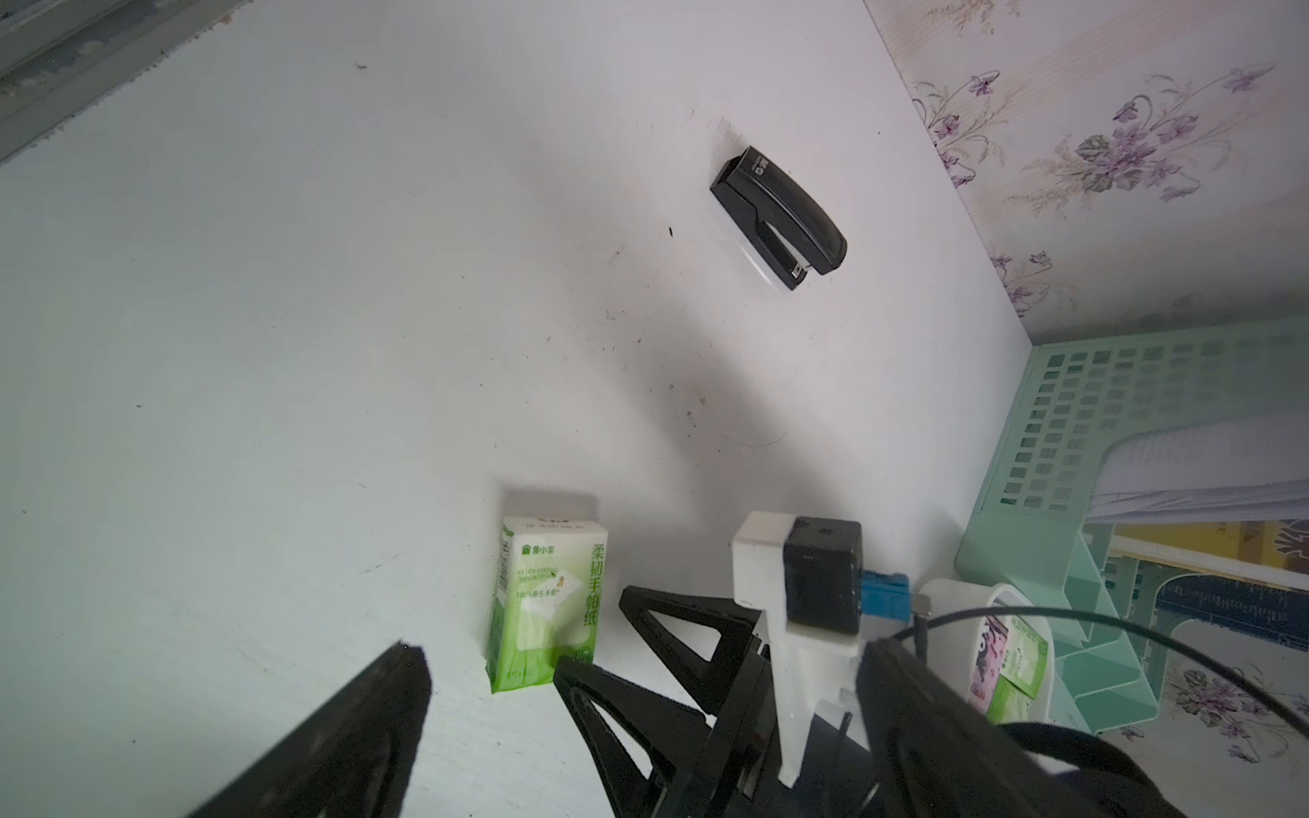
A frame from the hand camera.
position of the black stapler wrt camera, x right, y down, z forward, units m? 0.083, -0.130, 0.317
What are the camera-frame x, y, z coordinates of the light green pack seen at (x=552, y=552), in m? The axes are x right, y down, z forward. -0.047, 0.071, 0.233
